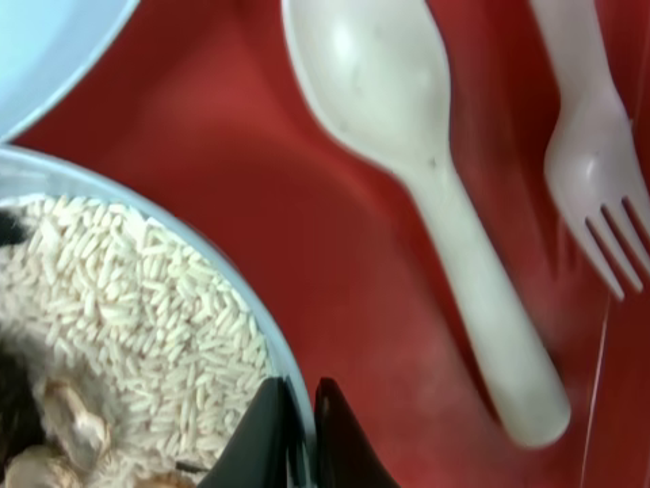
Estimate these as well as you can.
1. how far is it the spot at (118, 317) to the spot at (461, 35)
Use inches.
4.1 in
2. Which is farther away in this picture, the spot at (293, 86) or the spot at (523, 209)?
the spot at (523, 209)
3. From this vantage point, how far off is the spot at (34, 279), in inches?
3.7 in
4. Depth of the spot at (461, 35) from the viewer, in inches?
4.2 in
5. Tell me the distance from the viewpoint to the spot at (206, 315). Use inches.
3.9 in
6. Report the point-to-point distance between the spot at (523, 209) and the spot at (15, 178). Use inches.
5.0 in
